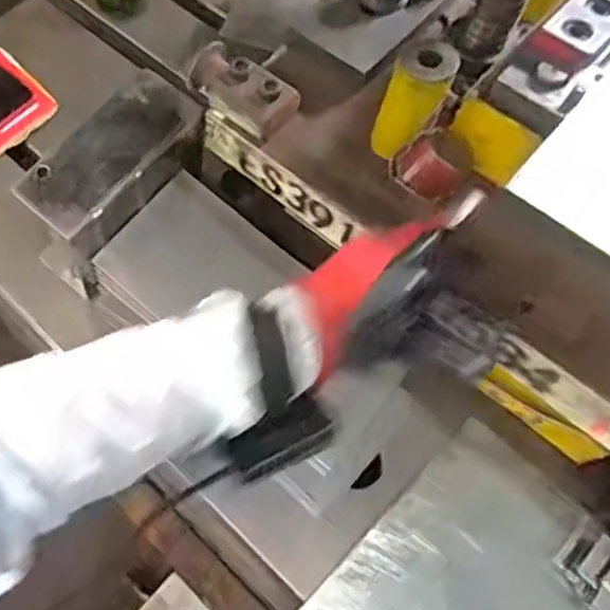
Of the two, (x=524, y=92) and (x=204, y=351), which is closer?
(x=204, y=351)

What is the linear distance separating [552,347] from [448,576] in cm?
19.5

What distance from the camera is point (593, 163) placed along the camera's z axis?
48.9 cm

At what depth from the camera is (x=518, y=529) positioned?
0.604m

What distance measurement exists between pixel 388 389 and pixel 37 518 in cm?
34.9

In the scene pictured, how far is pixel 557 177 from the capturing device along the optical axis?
479 mm

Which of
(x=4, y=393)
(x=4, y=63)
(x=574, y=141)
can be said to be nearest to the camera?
(x=4, y=393)

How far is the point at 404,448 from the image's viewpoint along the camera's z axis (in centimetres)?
61.2

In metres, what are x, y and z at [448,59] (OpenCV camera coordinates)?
(0.093, -0.170, 0.490)

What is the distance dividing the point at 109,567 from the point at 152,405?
108.9 centimetres

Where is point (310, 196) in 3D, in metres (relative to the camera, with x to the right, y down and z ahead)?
(0.000, -0.088, 0.554)

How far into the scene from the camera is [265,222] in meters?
0.693

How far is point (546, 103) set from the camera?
49.9cm

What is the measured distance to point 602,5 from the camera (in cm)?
53.0

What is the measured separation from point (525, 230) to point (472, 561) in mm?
258

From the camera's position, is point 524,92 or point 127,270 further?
point 127,270

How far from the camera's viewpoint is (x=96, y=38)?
0.811 metres

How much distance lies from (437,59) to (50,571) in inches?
46.83

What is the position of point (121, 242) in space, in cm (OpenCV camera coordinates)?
(-16.3, -5.6, 58.2)

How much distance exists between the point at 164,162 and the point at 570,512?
0.427 m

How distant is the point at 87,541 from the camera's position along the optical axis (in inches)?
51.35

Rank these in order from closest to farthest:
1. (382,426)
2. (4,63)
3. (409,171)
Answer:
(409,171)
(382,426)
(4,63)
